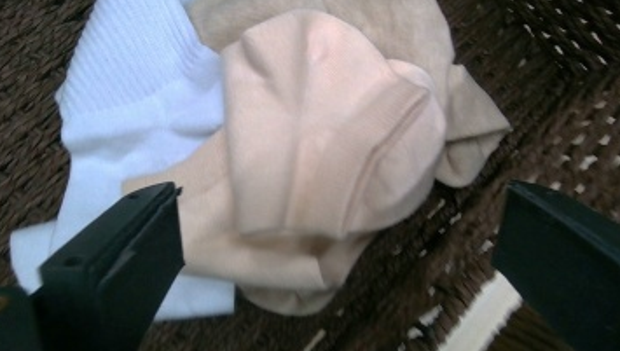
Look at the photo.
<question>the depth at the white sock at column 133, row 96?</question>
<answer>164 millimetres, roughly.</answer>
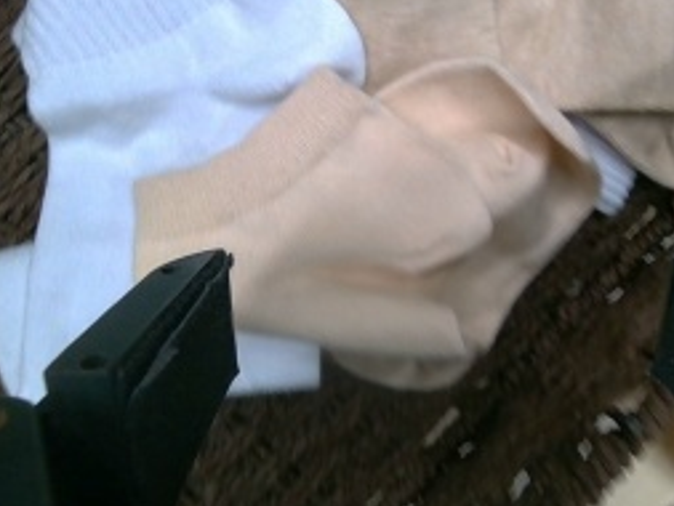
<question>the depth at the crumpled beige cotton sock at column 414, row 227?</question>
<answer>147 millimetres, roughly.</answer>
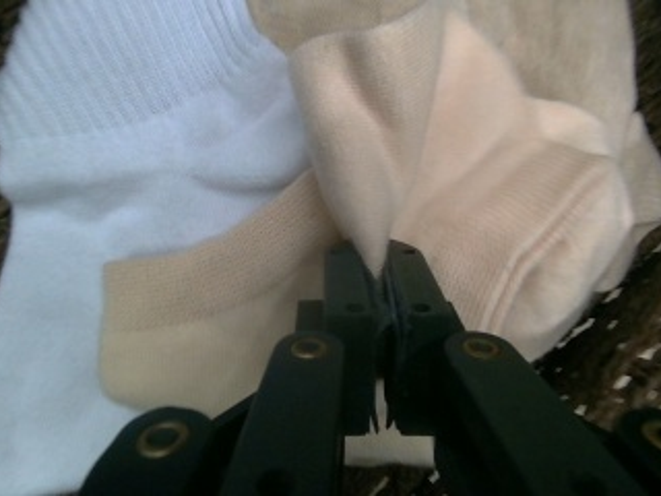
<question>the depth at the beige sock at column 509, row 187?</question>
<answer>108 millimetres, roughly.</answer>
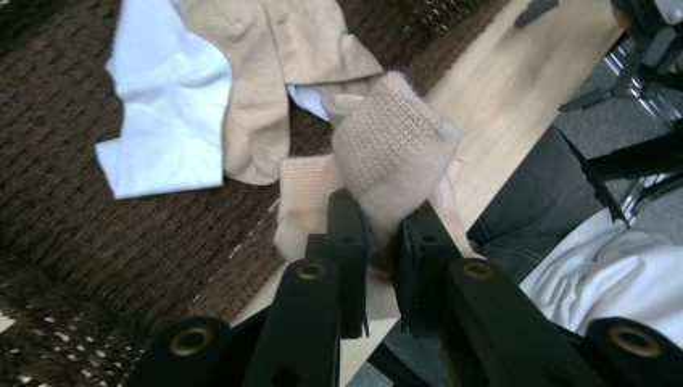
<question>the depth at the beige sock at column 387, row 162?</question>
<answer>89 millimetres, roughly.</answer>
